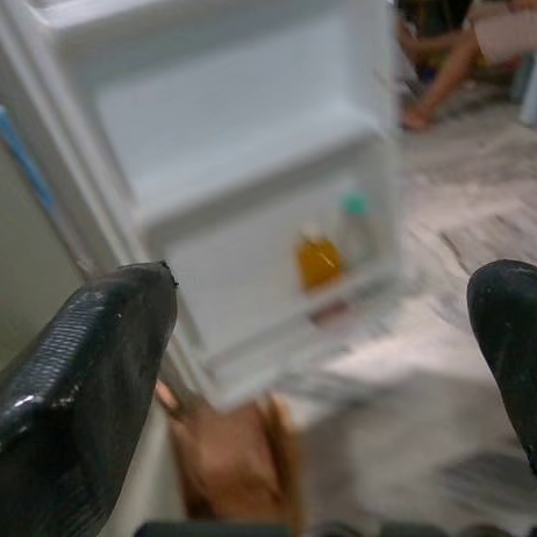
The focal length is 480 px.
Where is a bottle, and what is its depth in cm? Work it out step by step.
Position in the image: (356, 229)
Edges: (339, 234), (372, 226)
Size in the image = √((372 − 339)² + (234 − 226)²) = 34 px
True size ≈ 5.3 cm
Depth = focal length × true size / size in the image = 480 × 5.3 / 34 = 74.8 cm
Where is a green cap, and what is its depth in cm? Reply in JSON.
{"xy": [353, 202], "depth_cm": 67.7}
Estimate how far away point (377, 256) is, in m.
0.745
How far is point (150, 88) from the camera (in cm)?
50.9
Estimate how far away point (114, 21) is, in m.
0.455
